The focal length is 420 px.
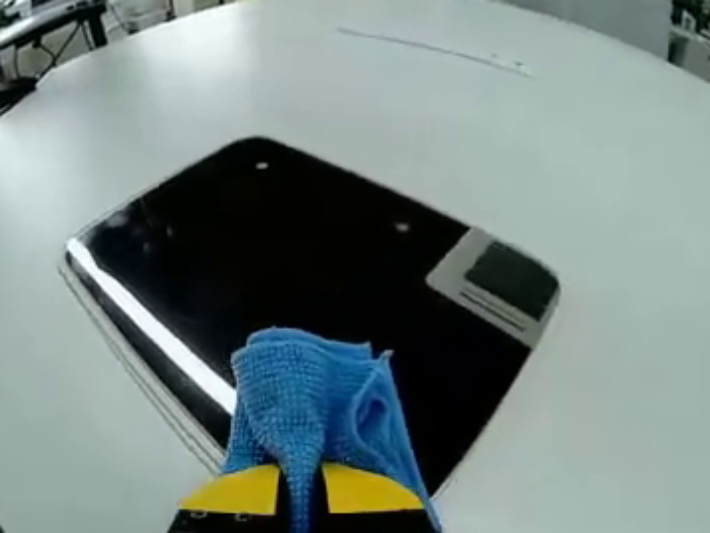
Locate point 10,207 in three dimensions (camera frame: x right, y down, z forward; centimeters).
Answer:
(-26.7, -5.0, 24.4)

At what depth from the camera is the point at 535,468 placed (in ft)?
0.41

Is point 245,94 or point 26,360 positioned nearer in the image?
point 26,360

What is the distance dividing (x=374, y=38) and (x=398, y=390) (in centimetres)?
51.5

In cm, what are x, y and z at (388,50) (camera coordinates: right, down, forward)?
(5.1, -26.5, 46.8)

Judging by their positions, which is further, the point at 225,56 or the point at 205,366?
the point at 225,56

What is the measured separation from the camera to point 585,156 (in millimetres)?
288

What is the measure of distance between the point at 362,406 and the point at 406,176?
170 mm

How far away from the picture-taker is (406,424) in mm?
135

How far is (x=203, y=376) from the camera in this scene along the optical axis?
5.79 inches

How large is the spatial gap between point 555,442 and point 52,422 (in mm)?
200

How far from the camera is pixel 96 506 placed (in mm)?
109

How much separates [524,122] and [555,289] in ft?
0.66

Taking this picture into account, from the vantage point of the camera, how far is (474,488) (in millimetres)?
122

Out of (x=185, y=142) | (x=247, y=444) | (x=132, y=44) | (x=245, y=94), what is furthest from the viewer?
(x=132, y=44)

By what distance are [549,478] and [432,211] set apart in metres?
0.14

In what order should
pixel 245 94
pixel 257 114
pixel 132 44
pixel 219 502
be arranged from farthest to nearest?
pixel 132 44
pixel 245 94
pixel 257 114
pixel 219 502

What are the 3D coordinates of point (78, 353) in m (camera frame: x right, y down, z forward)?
(-0.124, 0.039, 0.156)

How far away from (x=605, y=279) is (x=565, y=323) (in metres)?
0.05

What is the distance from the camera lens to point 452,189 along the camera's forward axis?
9.61 inches

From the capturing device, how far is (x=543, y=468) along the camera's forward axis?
0.13m

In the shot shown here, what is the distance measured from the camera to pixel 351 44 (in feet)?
1.61

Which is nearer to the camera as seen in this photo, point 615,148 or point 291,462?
point 291,462
